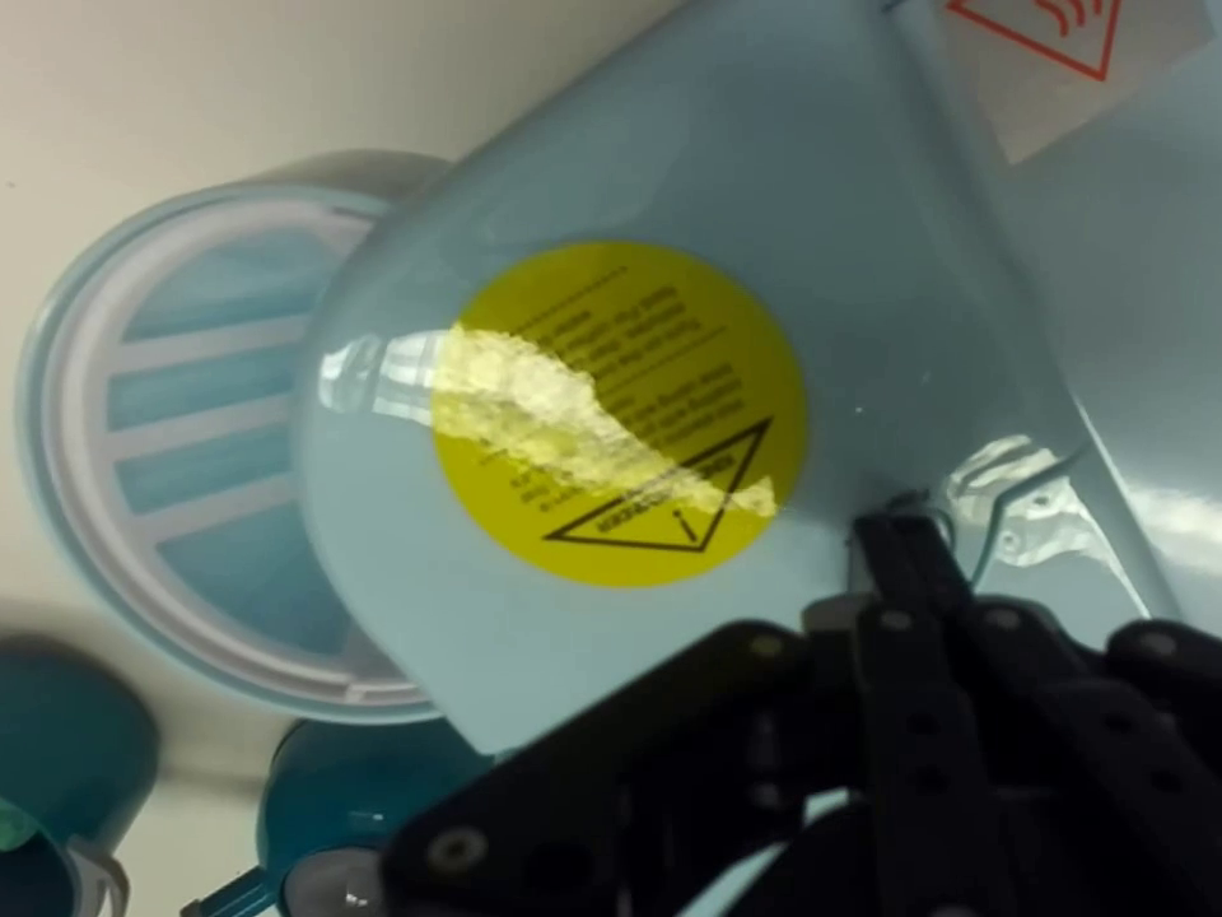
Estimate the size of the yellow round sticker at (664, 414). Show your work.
Actual size ≈ 6.4 cm
Opposite edges: (433, 414), (805, 414)
Size in the image = 805 − 433 = 372 px
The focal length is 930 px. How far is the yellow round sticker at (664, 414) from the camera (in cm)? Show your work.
Depth = focal length × actual size ÷ size in the image = 930 × 6.4 ÷ 372 = 16.0 cm
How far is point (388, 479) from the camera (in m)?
0.167
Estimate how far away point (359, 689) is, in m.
0.207
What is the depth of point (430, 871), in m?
0.084
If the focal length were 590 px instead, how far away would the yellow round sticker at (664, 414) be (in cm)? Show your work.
Depth = focal length × actual size ÷ size in the image = 590 × 6.4 ÷ 372 = 10.2 cm
